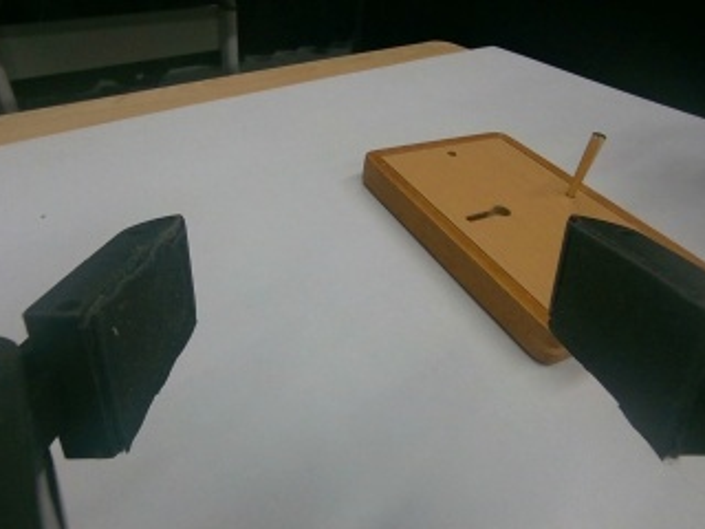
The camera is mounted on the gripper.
### Find the distance between the board at 516,225 and the camera. (in cm) Answer in a sentence.
Relative to the camera, the board at 516,225 sits at a depth of 26.7cm.

### Find the distance between the thin wooden peg at 582,164 and the camera. (in cm) Answer in a sentence.
Relative to the camera, the thin wooden peg at 582,164 sits at a depth of 29.8cm.

### Find the distance between the spot at pixel 600,137 and the camera. (in cm) Answer in a sentence.
Relative to the camera, the spot at pixel 600,137 sits at a depth of 29.4cm.

### Find the distance between the spot at pixel 247,166 and the camera. (in cm) Answer in a sentence.
Relative to the camera, the spot at pixel 247,166 sits at a depth of 32.1cm.

### Find the distance between the spot at pixel 576,437 and the camera. (in cm) Answer in a sentence.
Relative to the camera, the spot at pixel 576,437 sits at a depth of 19.0cm.

### Find the distance between the spot at pixel 170,67 and the camera. (in cm) Answer in a sentence.
Relative to the camera, the spot at pixel 170,67 sits at a depth of 179.4cm.

